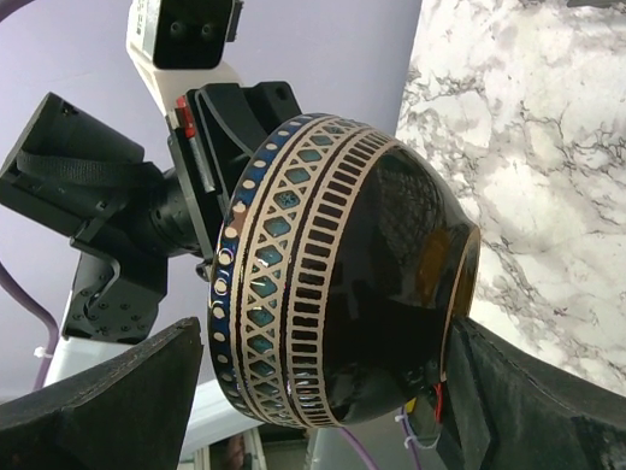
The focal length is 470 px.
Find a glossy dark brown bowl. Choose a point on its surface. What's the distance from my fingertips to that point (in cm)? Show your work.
Where the fingertips would meet: pixel (324, 328), depth ≈ 14.9 cm
Glossy dark brown bowl: pixel (343, 271), depth ≈ 12.4 cm
Ahead = object depth - fingertip depth = 12.4 - 14.9 = -2.5 cm
Right of the fingertips ≈ 0.6 cm
Down from the fingertips ≈ -1.8 cm
Distance = sqrt(ahead^2 + right^2 + down^2) = sqrt((-2.5)^2 + 0.6^2 + (-1.8)^2) = 3.1 cm
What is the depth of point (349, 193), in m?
0.127
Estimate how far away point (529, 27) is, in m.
0.406
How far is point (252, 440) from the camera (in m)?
2.726
